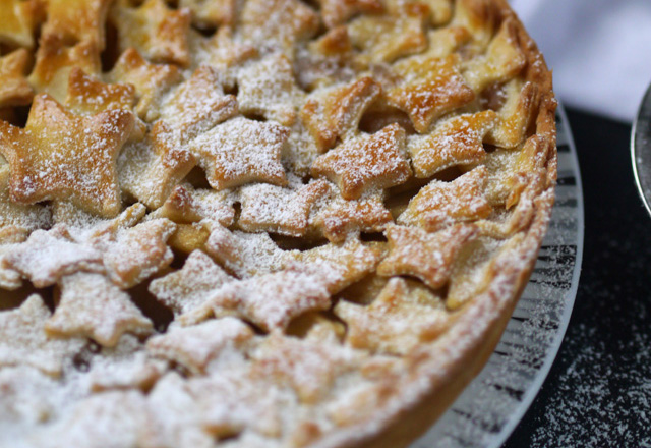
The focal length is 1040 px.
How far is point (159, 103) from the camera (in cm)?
42.7
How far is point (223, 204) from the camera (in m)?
0.395
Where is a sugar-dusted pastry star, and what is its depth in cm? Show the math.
Location: (272, 297)
Endpoints: (192, 312), (327, 290)
Span in pixels = √((327 − 192)² + (312 − 290)²) = 137 px
Real span ≈ 4.7 cm
Depth = focal length × real span / span in pixels = 1040 × 4.7 / 137 = 35.7 cm
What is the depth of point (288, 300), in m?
0.355
